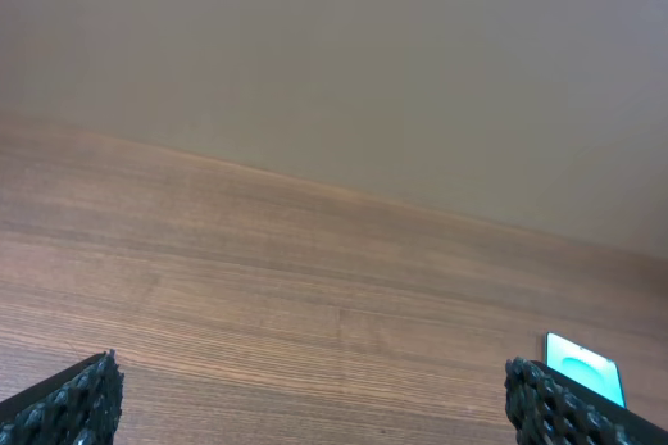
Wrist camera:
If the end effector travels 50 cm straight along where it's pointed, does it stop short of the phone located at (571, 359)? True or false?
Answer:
False
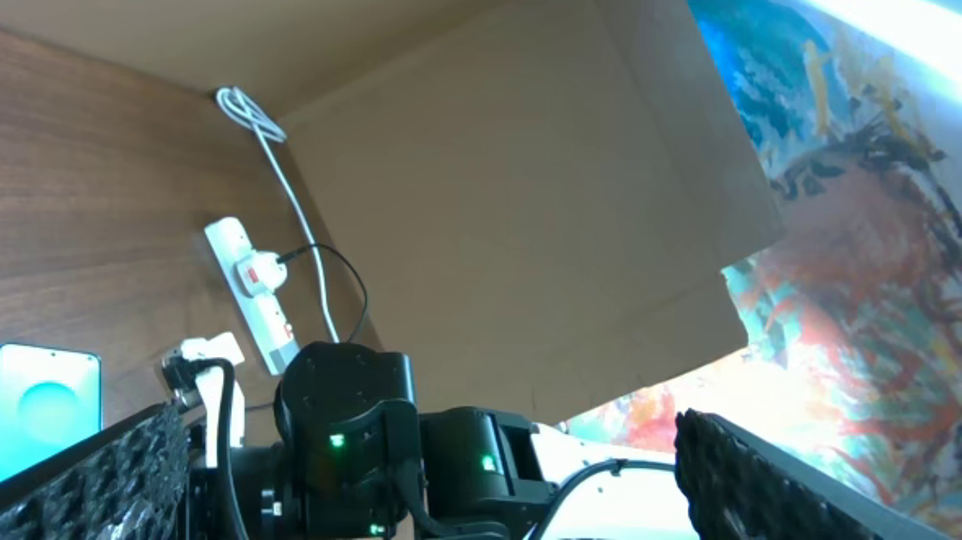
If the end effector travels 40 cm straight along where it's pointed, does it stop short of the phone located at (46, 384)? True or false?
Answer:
False
